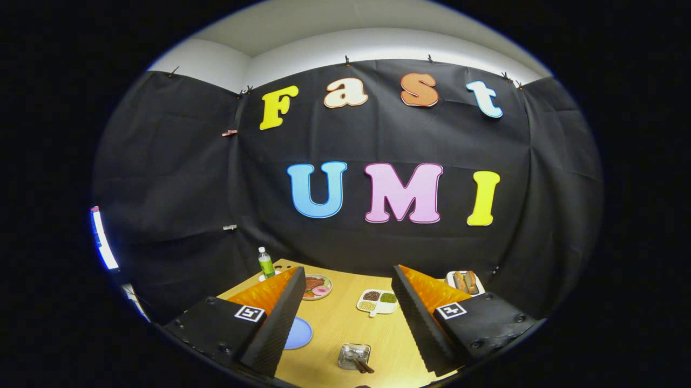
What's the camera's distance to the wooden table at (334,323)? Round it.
19 in.
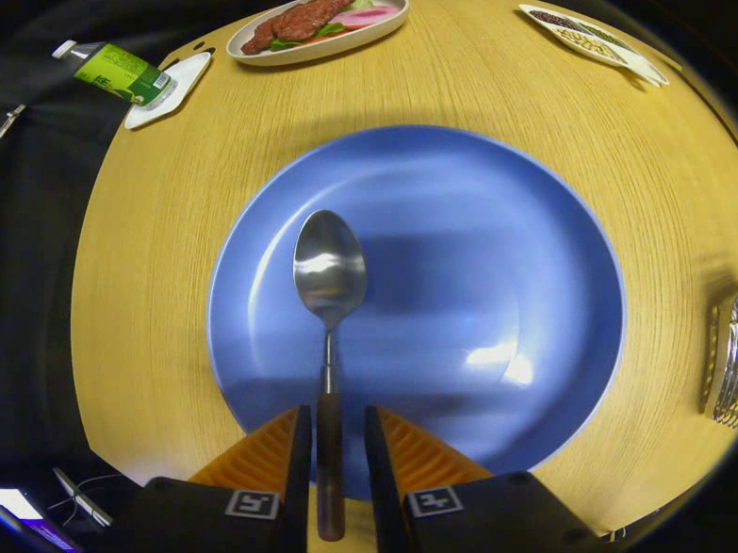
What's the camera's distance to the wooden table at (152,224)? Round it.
8 in.
